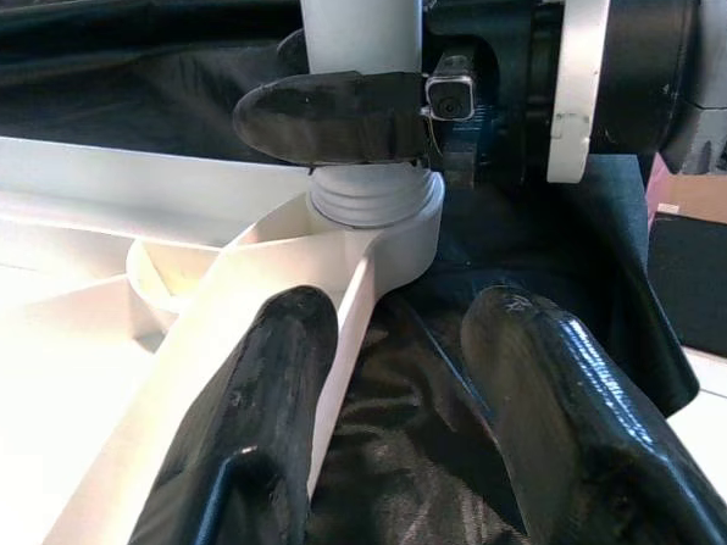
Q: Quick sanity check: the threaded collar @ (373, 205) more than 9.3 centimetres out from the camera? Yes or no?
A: Yes.
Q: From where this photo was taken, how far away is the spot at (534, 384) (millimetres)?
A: 69 millimetres.
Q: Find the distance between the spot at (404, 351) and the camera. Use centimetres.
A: 17.6 centimetres.
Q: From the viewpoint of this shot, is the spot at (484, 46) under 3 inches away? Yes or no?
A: No.
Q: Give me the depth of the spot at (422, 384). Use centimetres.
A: 16.5 centimetres.
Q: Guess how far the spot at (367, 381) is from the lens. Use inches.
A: 6.7 inches.
